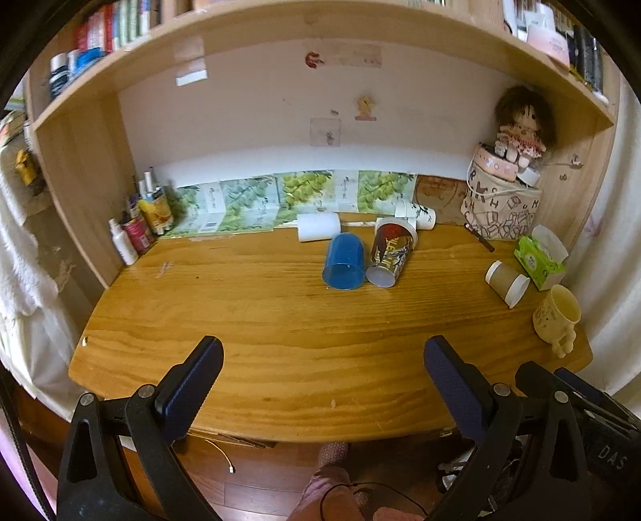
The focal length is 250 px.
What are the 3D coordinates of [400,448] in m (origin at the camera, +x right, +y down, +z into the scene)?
(0.320, 0.728, 0.765)

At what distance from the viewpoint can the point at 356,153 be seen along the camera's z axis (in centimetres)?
54.1

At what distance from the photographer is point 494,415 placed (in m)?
0.05

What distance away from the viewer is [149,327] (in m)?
0.37

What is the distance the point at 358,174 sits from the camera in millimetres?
579

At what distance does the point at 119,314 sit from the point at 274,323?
1.177ft

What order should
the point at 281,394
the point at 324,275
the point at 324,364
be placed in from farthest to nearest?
1. the point at 324,275
2. the point at 324,364
3. the point at 281,394

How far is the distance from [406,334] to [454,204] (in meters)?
0.47

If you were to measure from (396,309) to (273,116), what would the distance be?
48.1 centimetres

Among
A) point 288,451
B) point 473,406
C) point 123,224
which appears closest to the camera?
point 473,406

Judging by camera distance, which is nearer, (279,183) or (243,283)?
(243,283)

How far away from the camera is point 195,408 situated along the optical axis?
0.08 metres

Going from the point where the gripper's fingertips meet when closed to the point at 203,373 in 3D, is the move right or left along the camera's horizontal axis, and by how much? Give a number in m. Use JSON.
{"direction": "left", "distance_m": 0.048}

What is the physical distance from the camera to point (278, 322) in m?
0.39

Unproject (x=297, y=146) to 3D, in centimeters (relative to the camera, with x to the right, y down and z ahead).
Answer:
(-5.5, -28.8, 53.0)

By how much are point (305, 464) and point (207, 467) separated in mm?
420

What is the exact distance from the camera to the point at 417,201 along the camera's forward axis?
2.058ft

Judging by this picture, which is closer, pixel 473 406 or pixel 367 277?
pixel 473 406

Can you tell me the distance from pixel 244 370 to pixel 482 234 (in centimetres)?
61.2

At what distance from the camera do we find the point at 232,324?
15.14 inches

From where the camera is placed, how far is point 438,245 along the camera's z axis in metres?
0.52

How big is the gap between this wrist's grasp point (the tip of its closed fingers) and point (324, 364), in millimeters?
228

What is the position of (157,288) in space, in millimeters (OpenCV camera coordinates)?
(-350, 43, 443)

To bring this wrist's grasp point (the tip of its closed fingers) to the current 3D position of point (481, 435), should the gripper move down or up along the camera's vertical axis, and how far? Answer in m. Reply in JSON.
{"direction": "down", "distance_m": 0.017}

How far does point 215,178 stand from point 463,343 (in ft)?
2.18

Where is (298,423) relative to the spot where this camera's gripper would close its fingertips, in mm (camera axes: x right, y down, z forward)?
(-29, 165, 142)

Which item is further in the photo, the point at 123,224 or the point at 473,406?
the point at 123,224
